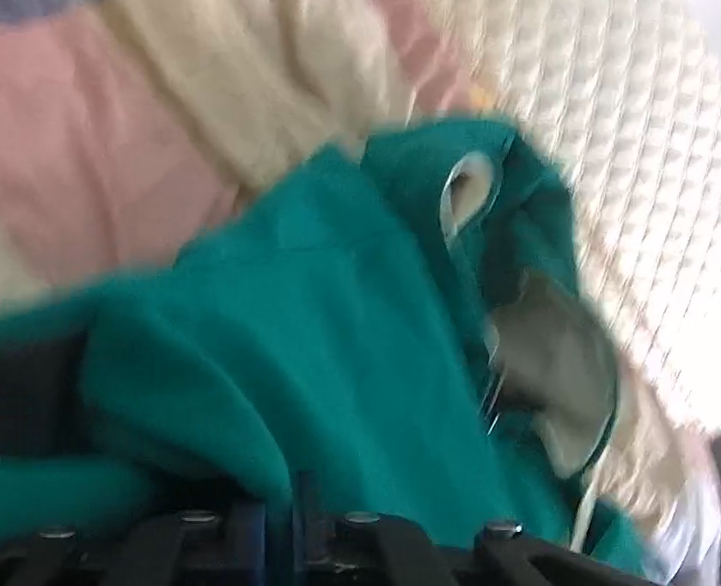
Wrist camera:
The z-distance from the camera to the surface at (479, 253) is 50.5 cm.
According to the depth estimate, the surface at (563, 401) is 46.1 cm from the camera.
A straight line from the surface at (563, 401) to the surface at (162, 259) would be 31.6 cm long.
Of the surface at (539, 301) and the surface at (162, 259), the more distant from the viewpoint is the surface at (539, 301).
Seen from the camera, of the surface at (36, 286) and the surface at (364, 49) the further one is the surface at (364, 49).
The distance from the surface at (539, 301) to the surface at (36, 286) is 37.3 cm.
